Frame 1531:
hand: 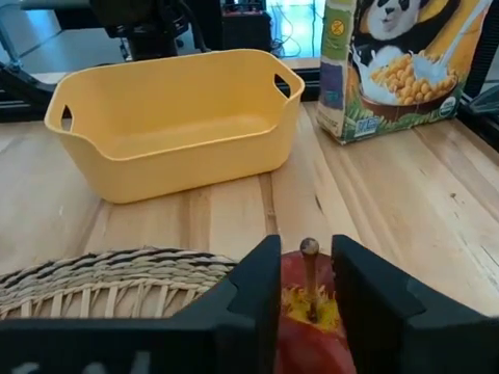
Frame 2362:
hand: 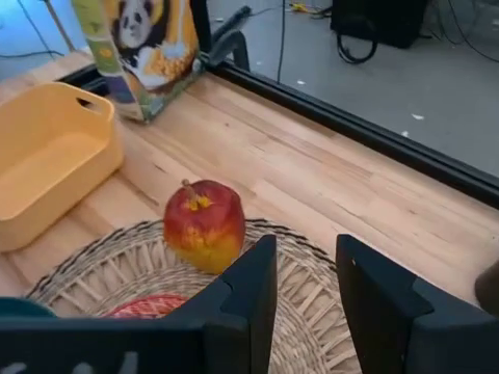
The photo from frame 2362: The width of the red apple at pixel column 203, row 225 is 0.069 m.
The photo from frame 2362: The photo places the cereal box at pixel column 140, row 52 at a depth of 0.445 m.
